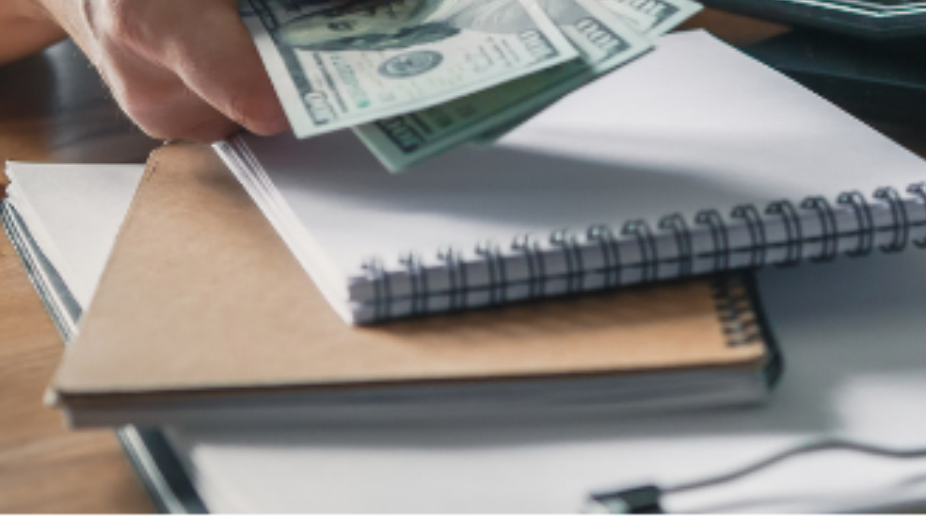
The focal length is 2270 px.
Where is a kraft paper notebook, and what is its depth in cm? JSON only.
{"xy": [311, 365], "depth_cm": 48.3}
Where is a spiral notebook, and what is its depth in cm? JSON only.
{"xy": [608, 190], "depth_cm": 54.2}
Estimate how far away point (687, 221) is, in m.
0.519
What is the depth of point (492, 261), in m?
0.508
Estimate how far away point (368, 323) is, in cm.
50.2
